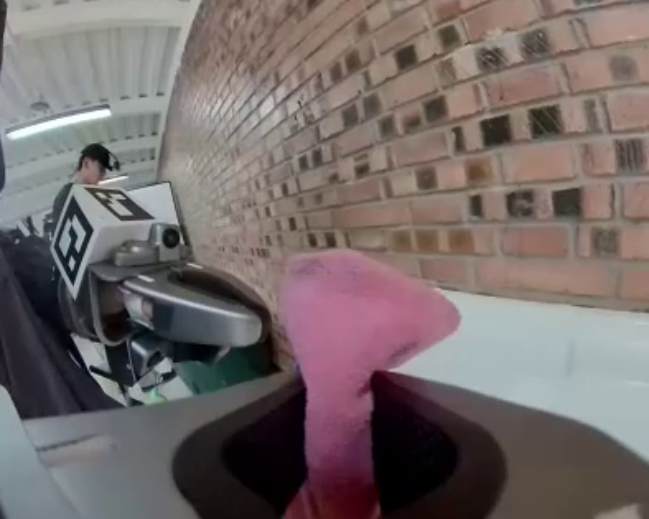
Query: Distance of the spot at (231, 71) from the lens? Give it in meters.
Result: Roughly 0.947 meters.
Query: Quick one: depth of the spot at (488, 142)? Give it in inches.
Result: Approximately 13.1 inches.
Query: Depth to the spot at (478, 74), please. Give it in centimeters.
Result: Looks like 30.0 centimeters.
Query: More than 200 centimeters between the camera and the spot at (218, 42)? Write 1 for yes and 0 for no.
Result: 0
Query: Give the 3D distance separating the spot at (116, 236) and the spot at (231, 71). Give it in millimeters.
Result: About 1182 millimeters apart.
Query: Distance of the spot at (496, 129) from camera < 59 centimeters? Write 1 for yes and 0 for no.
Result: 1
